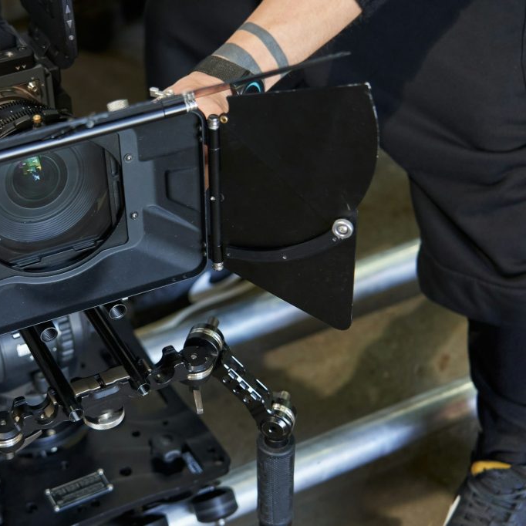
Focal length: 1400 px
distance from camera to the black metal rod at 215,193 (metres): 0.981
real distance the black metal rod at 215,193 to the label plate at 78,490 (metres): 0.313
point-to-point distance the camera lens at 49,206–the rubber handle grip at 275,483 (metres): 0.277
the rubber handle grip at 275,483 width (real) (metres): 0.026
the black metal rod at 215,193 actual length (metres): 0.107
